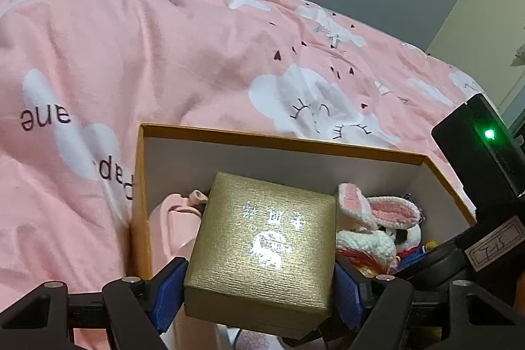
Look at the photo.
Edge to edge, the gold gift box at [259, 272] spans 0.05 m.
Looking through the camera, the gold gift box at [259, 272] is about 0.12 m away.
